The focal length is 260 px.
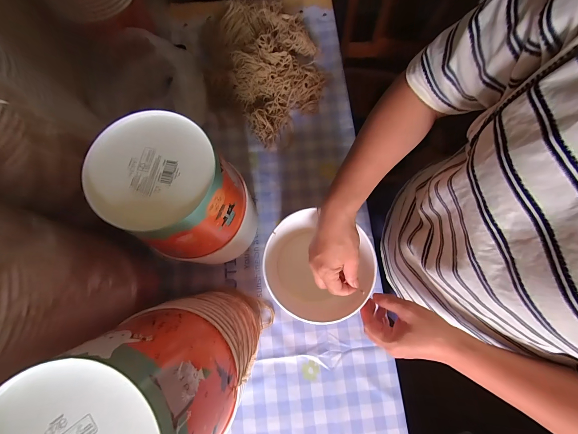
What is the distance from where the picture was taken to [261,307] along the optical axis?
0.494 metres

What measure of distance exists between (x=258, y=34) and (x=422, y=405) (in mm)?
1508

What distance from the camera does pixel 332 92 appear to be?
1.976ft

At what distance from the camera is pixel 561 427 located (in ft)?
0.879

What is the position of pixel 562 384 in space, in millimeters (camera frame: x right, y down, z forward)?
(279, 171, 269)

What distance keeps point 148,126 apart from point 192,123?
0.046 meters

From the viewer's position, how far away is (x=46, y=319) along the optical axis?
0.782 ft

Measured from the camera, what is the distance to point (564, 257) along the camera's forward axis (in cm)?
19.1

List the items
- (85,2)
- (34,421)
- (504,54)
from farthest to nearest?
(85,2) > (504,54) > (34,421)

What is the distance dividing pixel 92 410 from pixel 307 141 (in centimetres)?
52.5

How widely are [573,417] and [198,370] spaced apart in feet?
1.198

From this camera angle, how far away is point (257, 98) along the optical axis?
0.562 m

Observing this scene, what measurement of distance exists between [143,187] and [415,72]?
0.332 meters

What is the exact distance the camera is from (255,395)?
1.533 feet

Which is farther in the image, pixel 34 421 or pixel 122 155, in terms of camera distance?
pixel 122 155

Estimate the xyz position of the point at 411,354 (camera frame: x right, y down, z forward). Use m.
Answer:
(0.158, 0.177, 0.339)

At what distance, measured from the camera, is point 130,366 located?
17.6 centimetres

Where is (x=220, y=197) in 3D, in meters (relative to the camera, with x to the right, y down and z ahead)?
(-0.075, -0.021, 0.290)

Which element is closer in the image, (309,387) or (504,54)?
(504,54)

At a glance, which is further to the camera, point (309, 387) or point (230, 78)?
point (230, 78)

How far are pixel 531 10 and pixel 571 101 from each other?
8.7cm

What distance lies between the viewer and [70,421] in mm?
171

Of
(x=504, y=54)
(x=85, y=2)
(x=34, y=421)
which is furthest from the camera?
(x=85, y=2)
